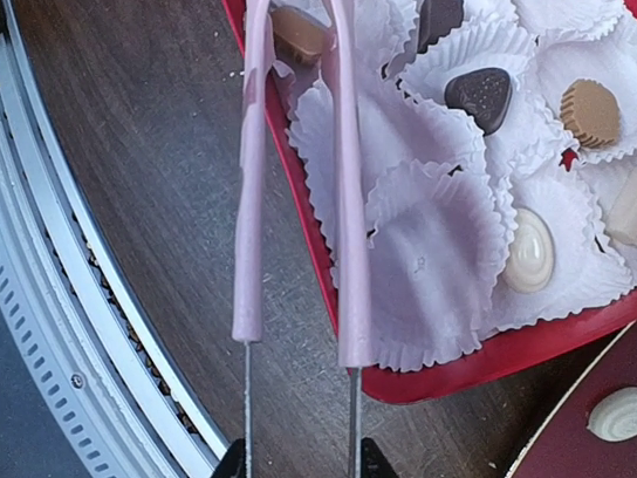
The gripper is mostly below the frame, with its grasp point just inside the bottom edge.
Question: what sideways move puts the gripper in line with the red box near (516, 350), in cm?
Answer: 7.7cm to the right

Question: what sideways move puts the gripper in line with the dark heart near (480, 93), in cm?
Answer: 7.5cm to the right

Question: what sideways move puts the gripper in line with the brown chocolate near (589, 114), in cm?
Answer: 12.4cm to the right

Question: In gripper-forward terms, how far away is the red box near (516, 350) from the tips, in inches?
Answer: 1.4in

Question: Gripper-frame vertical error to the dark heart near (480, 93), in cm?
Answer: 8.6cm up

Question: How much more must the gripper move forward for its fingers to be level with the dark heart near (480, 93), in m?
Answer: 0.098m

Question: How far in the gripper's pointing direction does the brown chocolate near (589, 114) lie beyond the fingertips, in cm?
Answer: 8.2cm

